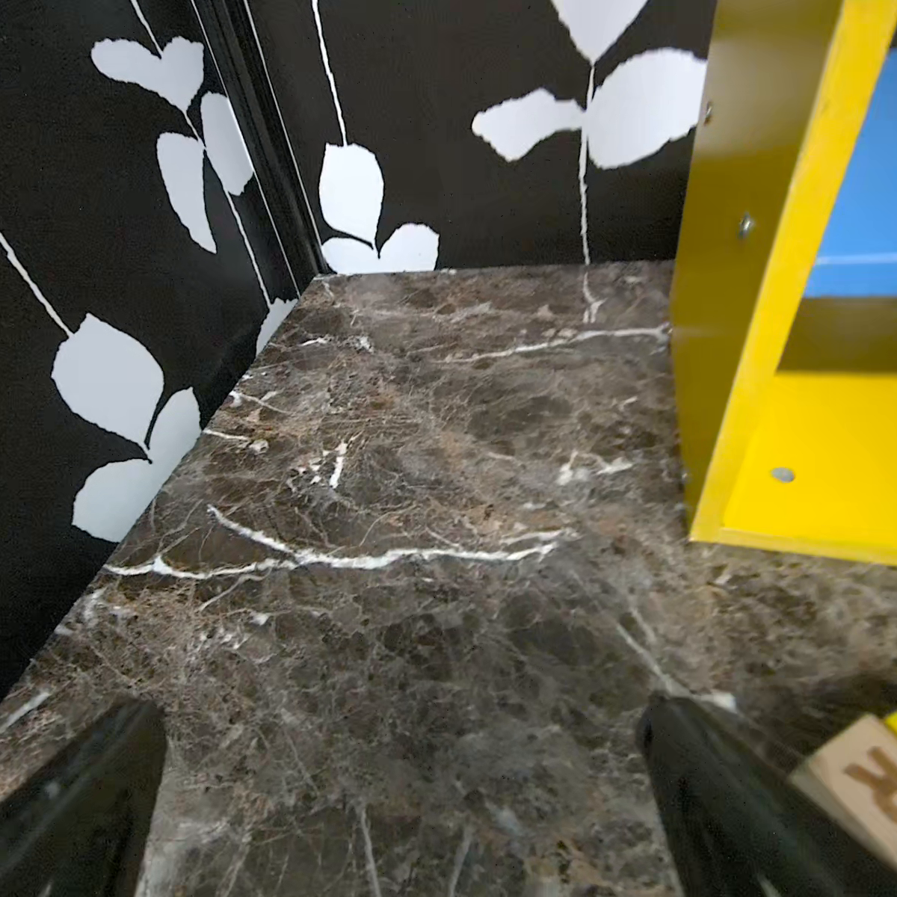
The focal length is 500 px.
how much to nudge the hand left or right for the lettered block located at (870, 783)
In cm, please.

right 15 centimetres

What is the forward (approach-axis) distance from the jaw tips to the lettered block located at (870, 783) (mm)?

32 millimetres

